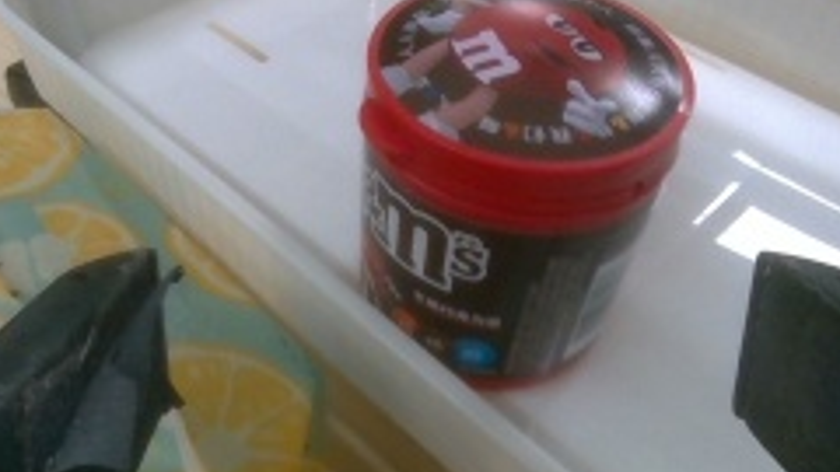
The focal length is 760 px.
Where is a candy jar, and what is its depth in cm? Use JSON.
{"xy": [523, 176], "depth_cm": 13.2}
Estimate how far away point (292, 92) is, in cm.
26.5
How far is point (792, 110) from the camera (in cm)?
25.9
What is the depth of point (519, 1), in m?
0.163
